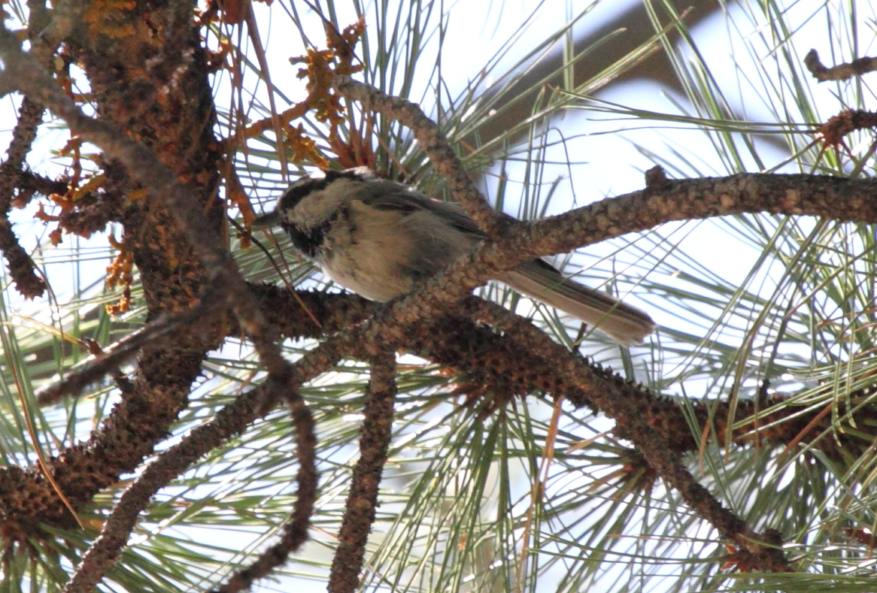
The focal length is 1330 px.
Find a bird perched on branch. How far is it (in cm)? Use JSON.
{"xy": [419, 248], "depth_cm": 44.5}
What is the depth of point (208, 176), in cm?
33.1
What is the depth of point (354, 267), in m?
0.43
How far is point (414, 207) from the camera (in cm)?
44.5
